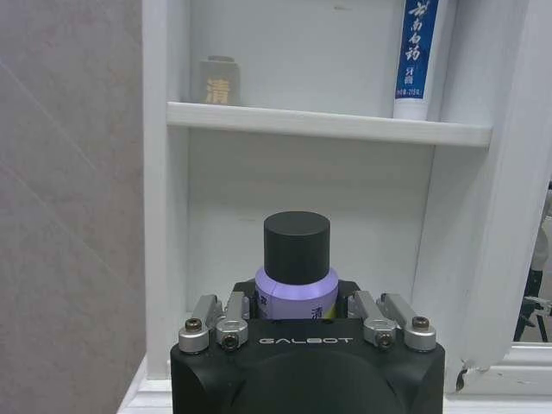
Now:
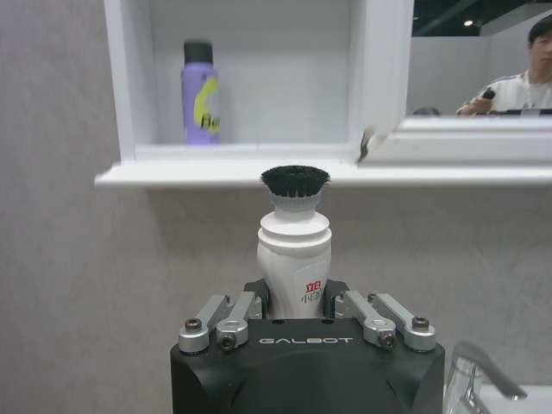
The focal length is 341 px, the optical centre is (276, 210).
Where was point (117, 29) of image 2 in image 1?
[158, 224]
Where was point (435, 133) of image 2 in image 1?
[547, 365]
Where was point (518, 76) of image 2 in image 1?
out of view
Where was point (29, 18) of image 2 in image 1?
[27, 150]
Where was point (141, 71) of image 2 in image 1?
[176, 244]
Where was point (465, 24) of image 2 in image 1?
out of view
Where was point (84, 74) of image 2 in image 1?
[95, 221]
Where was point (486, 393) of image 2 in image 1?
out of view
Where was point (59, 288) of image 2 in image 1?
out of view
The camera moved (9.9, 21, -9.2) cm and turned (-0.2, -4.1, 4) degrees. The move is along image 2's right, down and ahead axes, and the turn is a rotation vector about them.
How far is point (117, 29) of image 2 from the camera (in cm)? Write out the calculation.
Same point in image 1: (158, 224)
Lens distortion: small
Without the rotation = (158, 224) rotated by (0.2, 4.1, -4) degrees = (186, 230)
Parallax in y = 230 - 29 = 201 px
Pixels from centre = 230 - 210 = 20 px
Depth = (focal length * move down - pixels from centre * move ahead) / parallax = (341 * 21 - 20 * (-9.2)) / 201 = (7161 - (-184)) / 201 = 7345 / 201 = 36.5 cm
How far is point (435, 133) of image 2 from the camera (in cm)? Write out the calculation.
Same point in image 1: (547, 365)
Lens distortion: small
Without the rotation = (547, 365) rotated by (0.2, 4.1, -4) degrees = (600, 352)
Parallax in y = 352 - 133 = 219 px
Pixels from centre = 352 - 210 = 142 px
Depth = (focal length * move down - pixels from centre * move ahead) / parallax = (341 * 21 - 142 * (-9.2)) / 219 = (7161 - (-1306.4)) / 219 = 8467.4 / 219 = 38.7 cm
